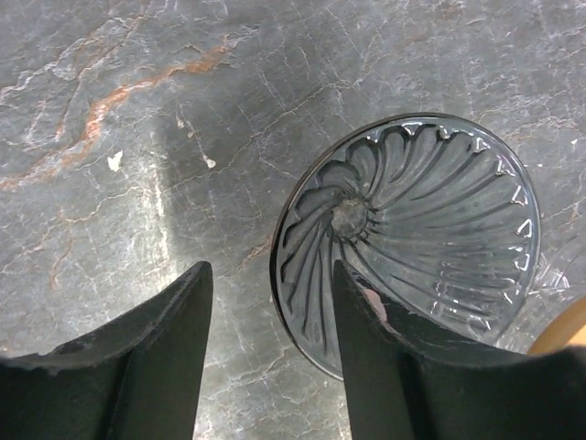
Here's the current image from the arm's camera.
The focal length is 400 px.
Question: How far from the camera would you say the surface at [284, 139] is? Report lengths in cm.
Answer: 21.4 cm.

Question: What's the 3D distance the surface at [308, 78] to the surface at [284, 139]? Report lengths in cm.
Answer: Straight line: 3.4 cm.

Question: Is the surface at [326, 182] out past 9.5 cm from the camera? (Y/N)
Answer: Y.

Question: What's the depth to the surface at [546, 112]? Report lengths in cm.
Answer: 24.4 cm from the camera.

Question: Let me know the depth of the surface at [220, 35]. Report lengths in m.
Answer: About 0.196 m from the camera.

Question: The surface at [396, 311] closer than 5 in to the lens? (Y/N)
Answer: Y.

